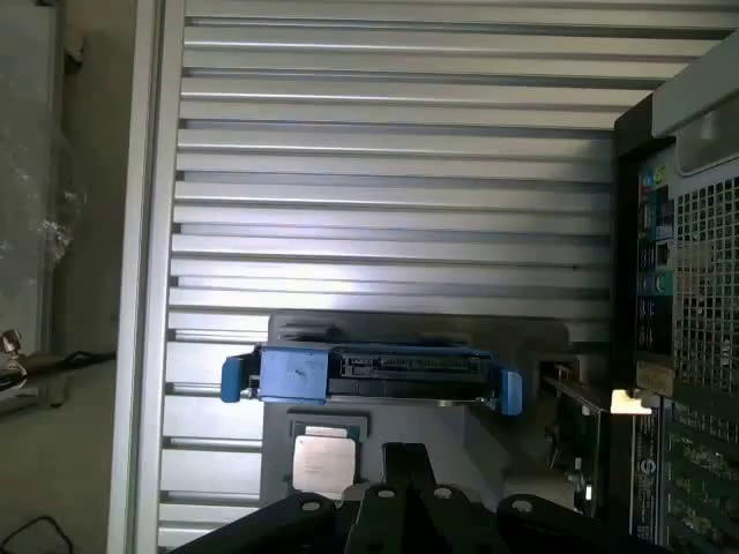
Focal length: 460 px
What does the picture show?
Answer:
A dark gripper reaches over a slatted metal surface holding a grey tray with computer parts, next to an open computer case.
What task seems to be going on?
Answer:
Handling computer parts, perhaps for assembly or disassembly.
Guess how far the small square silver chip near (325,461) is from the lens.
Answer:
Approx. 304 mm
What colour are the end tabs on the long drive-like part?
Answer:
The end tabs are blue.
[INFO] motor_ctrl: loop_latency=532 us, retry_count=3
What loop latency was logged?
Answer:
The logged loop latency was 532 us.
